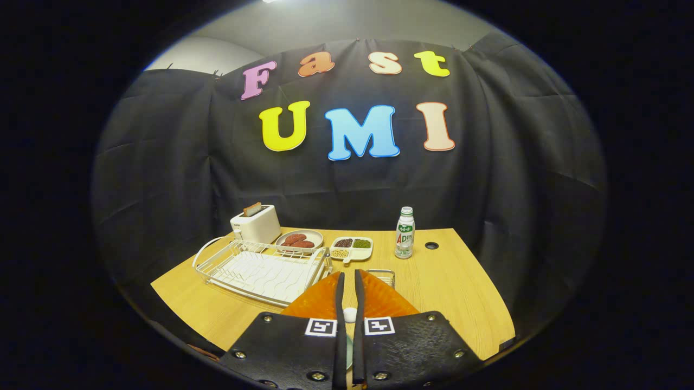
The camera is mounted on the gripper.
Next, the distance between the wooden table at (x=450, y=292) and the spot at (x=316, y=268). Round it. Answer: From the wooden table at (x=450, y=292) to the spot at (x=316, y=268) it is 0.36 metres.
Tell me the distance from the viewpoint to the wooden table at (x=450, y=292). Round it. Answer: The camera depth at the wooden table at (x=450, y=292) is 0.36 metres.
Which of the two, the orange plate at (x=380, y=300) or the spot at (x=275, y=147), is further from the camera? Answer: Between the spot at (x=275, y=147) and the orange plate at (x=380, y=300), the one that lies farther from the camera is the spot at (x=275, y=147).
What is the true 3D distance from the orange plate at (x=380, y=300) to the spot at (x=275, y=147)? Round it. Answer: Going straight from the orange plate at (x=380, y=300) to the spot at (x=275, y=147) covers 0.96 metres.
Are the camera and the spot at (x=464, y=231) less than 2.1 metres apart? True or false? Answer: true
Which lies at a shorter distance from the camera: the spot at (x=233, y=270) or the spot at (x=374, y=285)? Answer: Between the spot at (x=233, y=270) and the spot at (x=374, y=285), the one closer to the camera is the spot at (x=374, y=285).
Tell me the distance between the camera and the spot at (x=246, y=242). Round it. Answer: The distance from the camera to the spot at (x=246, y=242) comes out to 0.57 metres.
